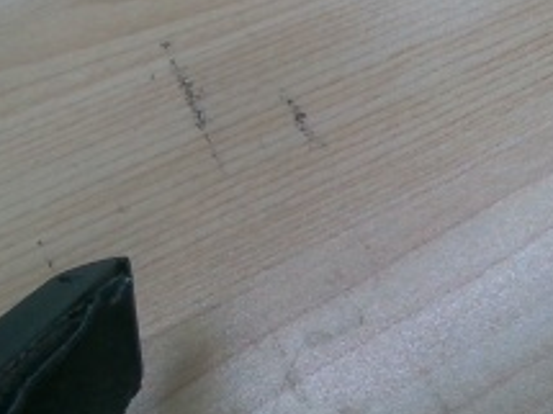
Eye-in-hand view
Operator: What's the range from the camera to the spot at pixel (37, 63), in millimeters? Say it as you would aloud.
Robot: one hundred fifty-two millimetres
Operator: How far away from the viewer does the spot at pixel (253, 330) sit, in millimeters? Say it as you would aloud.
Robot: one hundred eleven millimetres
Operator: Can you tell me which is farther away, the spot at pixel (225, 183) or the spot at pixel (392, 399)?
Robot: the spot at pixel (225, 183)
